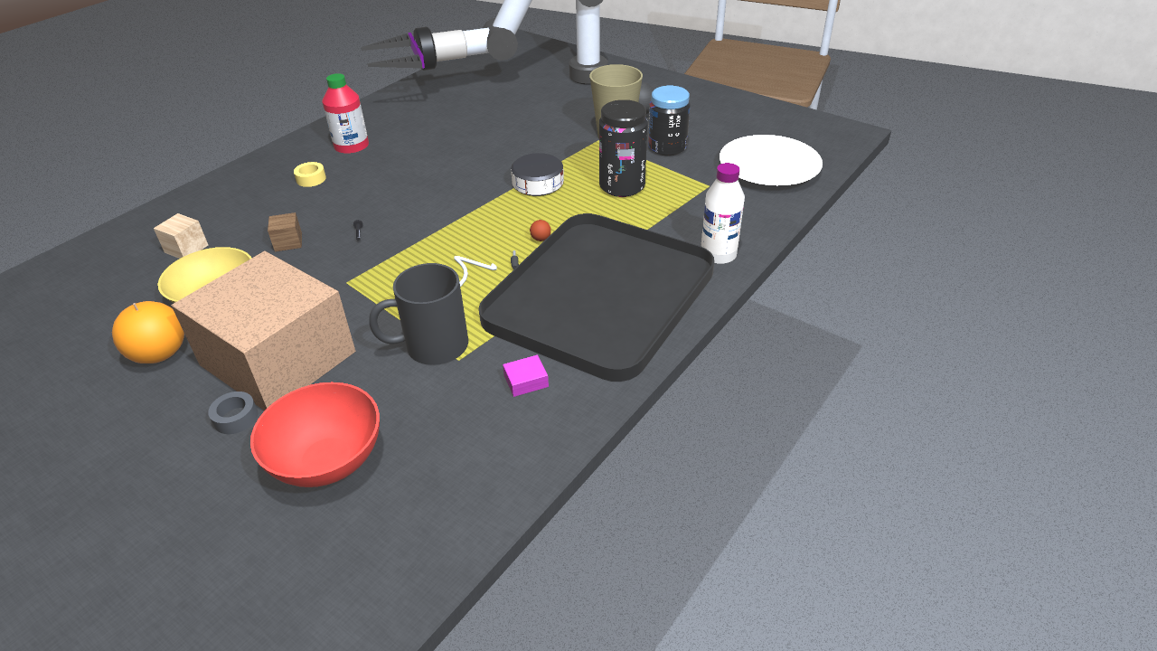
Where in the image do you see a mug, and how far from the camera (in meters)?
(430, 321), 0.926 meters

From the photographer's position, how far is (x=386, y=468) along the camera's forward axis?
853mm

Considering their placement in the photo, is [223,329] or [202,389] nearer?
[223,329]

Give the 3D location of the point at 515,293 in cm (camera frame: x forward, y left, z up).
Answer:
(107.1, 8.6, 4.4)

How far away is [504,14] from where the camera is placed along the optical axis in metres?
1.478

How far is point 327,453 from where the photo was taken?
86.6cm

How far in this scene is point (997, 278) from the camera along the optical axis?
8.292 ft

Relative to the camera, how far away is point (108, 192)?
119.93 inches

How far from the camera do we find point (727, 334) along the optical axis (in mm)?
2354

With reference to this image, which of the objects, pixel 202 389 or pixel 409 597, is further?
pixel 202 389

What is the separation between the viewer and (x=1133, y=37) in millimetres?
3399

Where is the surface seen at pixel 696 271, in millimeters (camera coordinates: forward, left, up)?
(1098, -166, 75)

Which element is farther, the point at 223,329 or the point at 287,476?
the point at 223,329

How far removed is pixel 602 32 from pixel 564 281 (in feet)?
11.231

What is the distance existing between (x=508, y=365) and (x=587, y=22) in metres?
0.849

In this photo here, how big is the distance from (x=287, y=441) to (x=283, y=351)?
104 mm

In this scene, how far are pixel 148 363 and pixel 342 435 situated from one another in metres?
0.286

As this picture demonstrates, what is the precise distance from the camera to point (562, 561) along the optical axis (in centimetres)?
178.7
